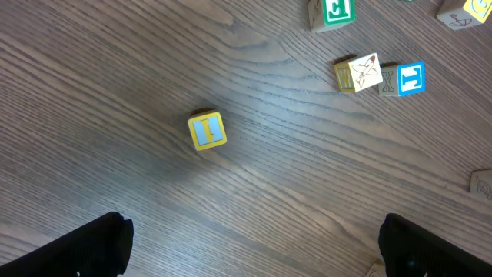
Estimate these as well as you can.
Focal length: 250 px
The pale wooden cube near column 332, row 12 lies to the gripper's right.
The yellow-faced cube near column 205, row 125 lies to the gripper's left.
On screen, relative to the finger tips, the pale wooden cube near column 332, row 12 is higher.
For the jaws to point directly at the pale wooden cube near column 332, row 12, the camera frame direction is up.
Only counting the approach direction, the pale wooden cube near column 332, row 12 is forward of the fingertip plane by 17.9cm.
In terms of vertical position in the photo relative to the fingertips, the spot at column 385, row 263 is further down.
